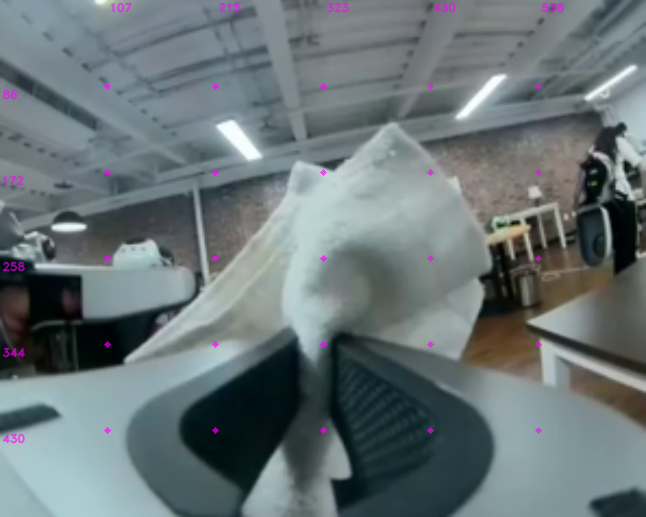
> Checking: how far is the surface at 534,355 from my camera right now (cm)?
About 158 cm
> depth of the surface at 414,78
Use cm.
About 269 cm
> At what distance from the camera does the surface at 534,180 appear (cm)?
About 396 cm
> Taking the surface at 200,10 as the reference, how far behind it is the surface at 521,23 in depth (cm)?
About 61 cm
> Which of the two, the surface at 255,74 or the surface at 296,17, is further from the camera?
The surface at 255,74
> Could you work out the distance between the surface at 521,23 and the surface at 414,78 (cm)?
About 147 cm
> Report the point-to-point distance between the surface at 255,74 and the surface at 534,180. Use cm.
About 464 cm
